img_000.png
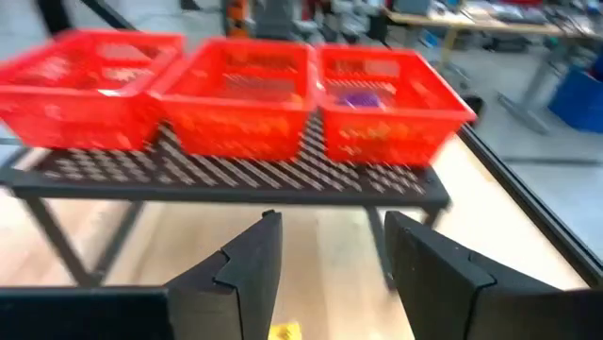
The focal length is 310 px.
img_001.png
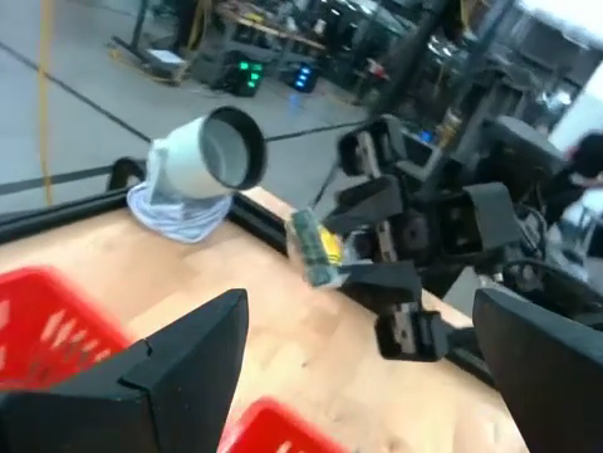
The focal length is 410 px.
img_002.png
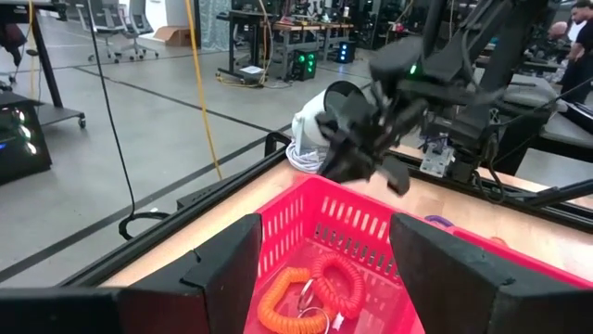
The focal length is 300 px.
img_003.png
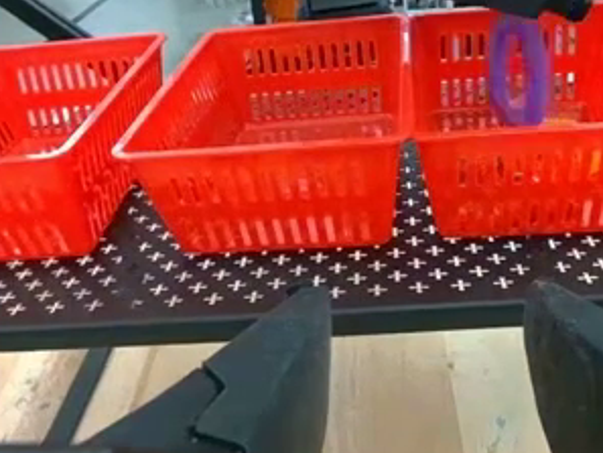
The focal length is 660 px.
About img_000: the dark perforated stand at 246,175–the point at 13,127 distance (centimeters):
17.6
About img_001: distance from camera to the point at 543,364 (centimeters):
7.6
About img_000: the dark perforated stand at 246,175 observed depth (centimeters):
23.5
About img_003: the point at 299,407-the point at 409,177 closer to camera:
point at 299,407
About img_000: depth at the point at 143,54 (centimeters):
32.6
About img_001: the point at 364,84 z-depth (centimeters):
585.2
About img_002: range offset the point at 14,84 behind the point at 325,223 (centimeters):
273.4
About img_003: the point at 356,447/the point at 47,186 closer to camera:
point at 47,186
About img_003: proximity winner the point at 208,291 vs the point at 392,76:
point at 208,291
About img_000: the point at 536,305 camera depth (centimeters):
4.5
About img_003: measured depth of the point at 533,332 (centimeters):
9.8
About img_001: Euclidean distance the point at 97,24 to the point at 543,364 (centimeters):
584.0
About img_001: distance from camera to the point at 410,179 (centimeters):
30.8
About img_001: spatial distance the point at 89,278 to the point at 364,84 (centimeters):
591.3
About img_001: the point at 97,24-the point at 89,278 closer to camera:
point at 89,278
